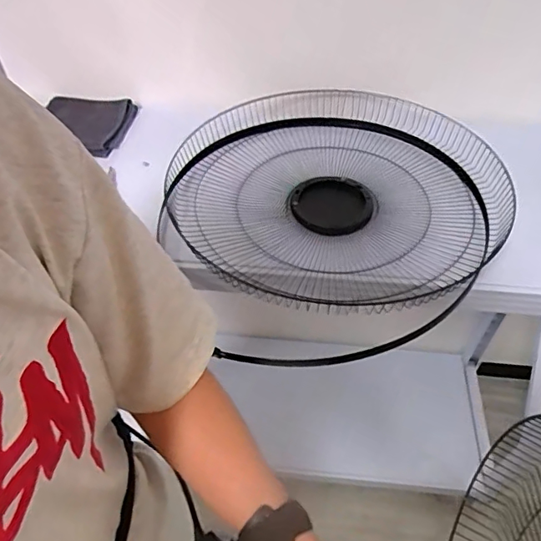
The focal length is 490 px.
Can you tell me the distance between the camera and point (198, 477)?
40.2 cm

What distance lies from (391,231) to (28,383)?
0.582 meters

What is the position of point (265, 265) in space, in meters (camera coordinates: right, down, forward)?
(-0.007, -0.008, 0.706)

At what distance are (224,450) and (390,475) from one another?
106.5cm

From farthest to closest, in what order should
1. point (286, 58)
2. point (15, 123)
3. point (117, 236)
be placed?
point (286, 58)
point (117, 236)
point (15, 123)

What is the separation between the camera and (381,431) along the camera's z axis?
4.602 feet

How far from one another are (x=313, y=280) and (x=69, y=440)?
464 millimetres

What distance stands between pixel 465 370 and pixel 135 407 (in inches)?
51.97

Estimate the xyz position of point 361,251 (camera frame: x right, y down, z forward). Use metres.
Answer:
(0.131, -0.027, 0.713)

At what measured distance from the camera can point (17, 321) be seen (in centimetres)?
24.2

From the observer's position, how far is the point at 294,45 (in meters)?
0.981

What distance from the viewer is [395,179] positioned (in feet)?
2.707

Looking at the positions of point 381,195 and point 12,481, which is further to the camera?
point 381,195

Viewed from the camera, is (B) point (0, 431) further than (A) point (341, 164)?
No

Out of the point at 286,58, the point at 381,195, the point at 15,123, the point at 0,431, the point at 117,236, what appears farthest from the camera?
the point at 286,58

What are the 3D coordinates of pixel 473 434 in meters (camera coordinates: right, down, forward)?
(0.576, 0.465, 1.398)

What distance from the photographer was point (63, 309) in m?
0.269

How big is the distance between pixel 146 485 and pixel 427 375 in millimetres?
1185

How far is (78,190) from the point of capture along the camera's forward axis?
0.954 feet

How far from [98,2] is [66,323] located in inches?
31.25

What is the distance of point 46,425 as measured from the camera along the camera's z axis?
257 millimetres

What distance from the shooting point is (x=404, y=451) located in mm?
1363

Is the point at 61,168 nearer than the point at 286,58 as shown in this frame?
Yes
